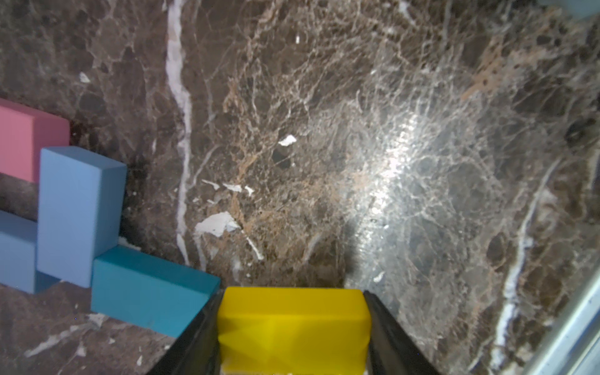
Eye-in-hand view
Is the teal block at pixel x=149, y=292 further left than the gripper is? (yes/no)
yes
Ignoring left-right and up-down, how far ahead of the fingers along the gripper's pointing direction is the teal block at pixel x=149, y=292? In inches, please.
0.3 inches
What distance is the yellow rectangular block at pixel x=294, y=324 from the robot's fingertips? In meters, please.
0.015 meters
